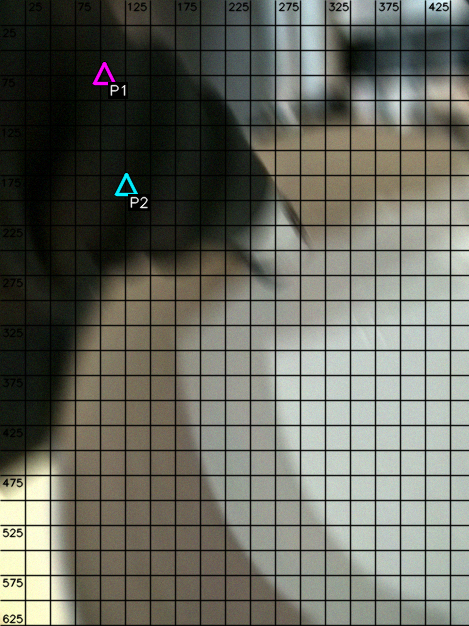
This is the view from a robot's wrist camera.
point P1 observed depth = 75 mm
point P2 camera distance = 68 mm
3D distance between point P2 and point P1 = 32 mm
